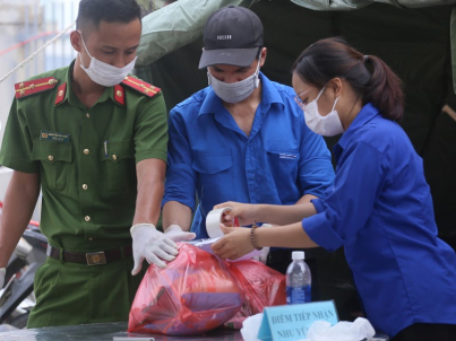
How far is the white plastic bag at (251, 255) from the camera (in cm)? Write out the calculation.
Endpoints: (192, 240), (258, 259)
Actual size ≈ 20.6 cm
Size in the image = √((258 − 192)² + (259 − 240)²) = 69 px
Focal length ≈ 1630 px
Depth = focal length × actual size / size in the image = 1630 × 20.6 / 69 = 486.6 cm
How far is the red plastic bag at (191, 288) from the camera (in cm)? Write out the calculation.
Endpoints: (131, 304), (241, 304)
Actual size ≈ 31.3 cm
Size in the image = 241 − 131 = 110 px
Depth = focal length × actual size / size in the image = 1630 × 31.3 / 110 = 463.8 cm
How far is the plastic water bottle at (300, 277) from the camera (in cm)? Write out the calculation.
Endpoints: (298, 250), (299, 303)
Actual size ≈ 15.9 cm
Size in the image = √((299 − 298)² + (303 − 250)²) = 53 px
Depth = focal length × actual size / size in the image = 1630 × 15.9 / 53 = 489.0 cm
